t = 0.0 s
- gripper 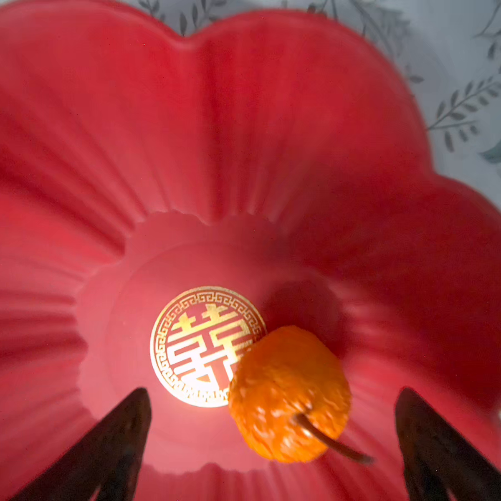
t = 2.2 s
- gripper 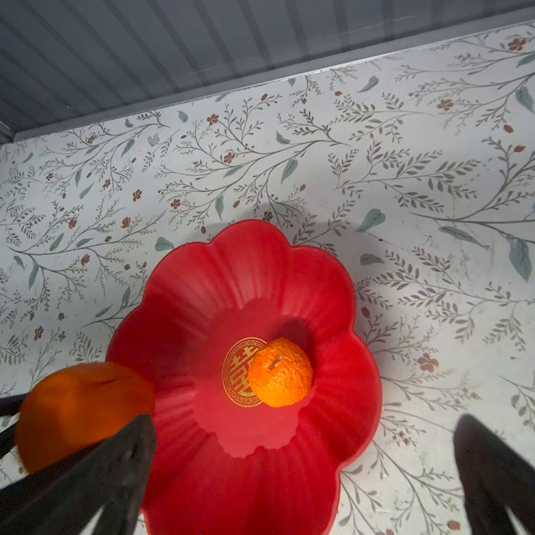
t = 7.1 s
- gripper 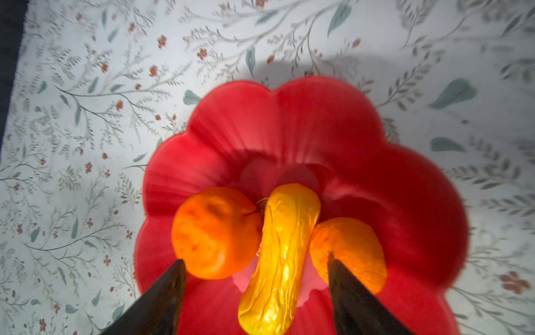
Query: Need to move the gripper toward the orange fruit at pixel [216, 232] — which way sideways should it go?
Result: left
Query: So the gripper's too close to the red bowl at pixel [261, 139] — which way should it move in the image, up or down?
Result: down
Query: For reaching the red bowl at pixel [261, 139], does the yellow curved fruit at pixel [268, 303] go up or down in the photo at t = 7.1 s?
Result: up
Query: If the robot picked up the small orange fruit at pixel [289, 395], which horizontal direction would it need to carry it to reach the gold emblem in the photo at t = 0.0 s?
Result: left
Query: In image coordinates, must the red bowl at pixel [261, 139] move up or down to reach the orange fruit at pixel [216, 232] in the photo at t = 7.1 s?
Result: down
